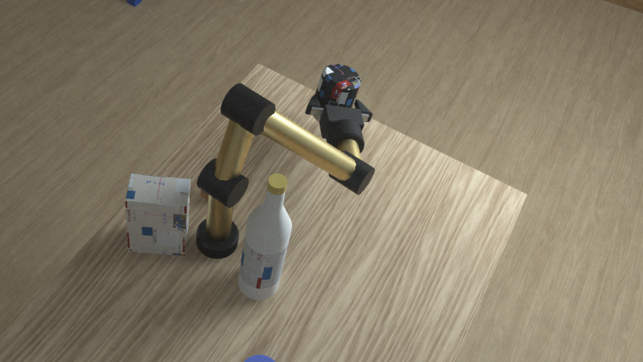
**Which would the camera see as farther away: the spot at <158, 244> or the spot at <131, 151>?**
the spot at <131, 151>

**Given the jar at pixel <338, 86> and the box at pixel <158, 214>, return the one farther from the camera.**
the jar

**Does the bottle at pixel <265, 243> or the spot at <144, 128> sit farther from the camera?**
the spot at <144, 128>

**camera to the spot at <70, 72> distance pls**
around 2.69 m

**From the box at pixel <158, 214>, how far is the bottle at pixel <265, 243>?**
around 0.21 m

